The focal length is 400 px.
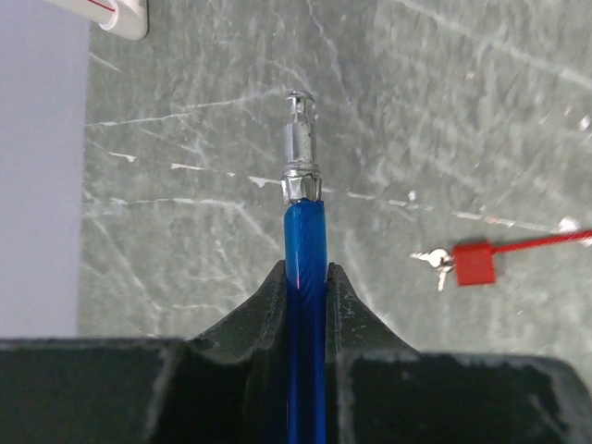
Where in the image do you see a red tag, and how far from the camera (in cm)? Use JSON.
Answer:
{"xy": [474, 264], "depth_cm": 31.4}

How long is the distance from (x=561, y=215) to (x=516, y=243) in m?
0.039

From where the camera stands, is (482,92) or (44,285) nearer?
(482,92)

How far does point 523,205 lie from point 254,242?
26.5 centimetres

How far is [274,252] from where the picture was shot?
428 millimetres

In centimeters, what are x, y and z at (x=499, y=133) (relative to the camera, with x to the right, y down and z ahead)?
(16.7, -7.2, 31.3)

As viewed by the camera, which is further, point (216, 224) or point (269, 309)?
point (216, 224)

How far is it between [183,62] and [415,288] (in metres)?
0.357

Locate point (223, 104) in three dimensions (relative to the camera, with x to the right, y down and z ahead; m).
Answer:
(-0.078, -0.129, 0.445)

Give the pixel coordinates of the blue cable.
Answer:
(305, 236)

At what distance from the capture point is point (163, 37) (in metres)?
0.480

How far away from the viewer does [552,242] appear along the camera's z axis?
29.5 centimetres

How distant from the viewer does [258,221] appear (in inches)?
17.12

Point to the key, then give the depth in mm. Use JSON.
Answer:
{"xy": [433, 260], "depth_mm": 347}

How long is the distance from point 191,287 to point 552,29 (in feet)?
1.444

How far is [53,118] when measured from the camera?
1.727ft

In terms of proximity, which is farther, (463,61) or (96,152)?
(96,152)

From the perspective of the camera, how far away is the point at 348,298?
10.6 cm

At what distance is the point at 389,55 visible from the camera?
35.2 cm

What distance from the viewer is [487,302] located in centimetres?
32.8
